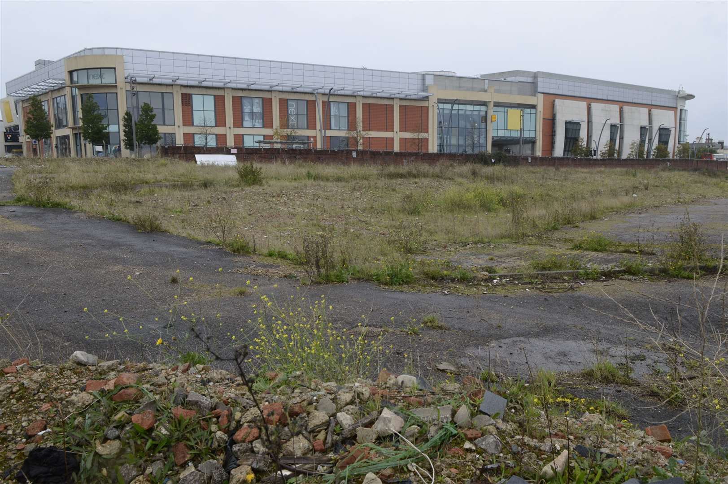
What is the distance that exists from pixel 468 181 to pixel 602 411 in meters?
25.7

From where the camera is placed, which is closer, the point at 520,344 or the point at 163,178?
the point at 520,344

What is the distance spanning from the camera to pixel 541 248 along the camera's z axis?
40.7ft

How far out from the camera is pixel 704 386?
3865 mm

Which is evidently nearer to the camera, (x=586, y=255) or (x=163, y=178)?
(x=586, y=255)

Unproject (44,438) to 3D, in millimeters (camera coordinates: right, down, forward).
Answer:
(-2048, 1258, 3355)

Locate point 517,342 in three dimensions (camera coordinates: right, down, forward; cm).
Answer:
(183, 120, 623)

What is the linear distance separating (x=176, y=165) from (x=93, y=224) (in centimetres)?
1416

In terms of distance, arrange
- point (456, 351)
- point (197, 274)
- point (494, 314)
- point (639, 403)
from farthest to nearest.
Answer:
point (197, 274) → point (494, 314) → point (456, 351) → point (639, 403)

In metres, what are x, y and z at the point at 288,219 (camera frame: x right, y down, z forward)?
(-2.30, -0.69, 15.87)

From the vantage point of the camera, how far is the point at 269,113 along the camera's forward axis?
193 ft

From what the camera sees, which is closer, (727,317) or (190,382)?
(190,382)

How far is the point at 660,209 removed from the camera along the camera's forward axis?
829 inches

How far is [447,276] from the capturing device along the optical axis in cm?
952

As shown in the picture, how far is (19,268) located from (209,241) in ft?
12.5

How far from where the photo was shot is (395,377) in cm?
432

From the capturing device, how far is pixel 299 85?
6091 cm

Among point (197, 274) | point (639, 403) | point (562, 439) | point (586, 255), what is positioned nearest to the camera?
point (562, 439)

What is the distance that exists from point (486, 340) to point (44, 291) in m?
6.45

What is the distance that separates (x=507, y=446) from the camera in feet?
10.8

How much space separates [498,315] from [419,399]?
154 inches

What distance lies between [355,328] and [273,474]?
3486 millimetres

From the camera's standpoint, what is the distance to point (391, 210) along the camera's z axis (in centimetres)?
1825
